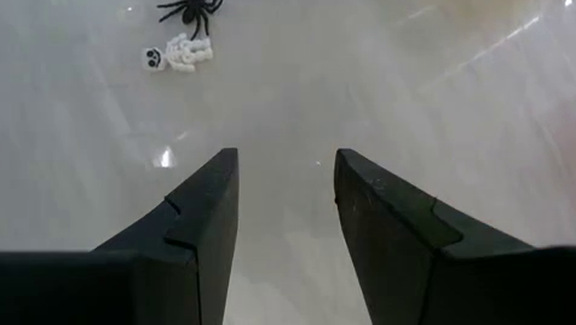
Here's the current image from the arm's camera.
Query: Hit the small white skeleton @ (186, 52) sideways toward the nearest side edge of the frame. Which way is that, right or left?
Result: Left.
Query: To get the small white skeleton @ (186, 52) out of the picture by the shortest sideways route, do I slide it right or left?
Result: Left.
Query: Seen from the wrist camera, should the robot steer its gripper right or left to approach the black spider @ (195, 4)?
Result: Left.
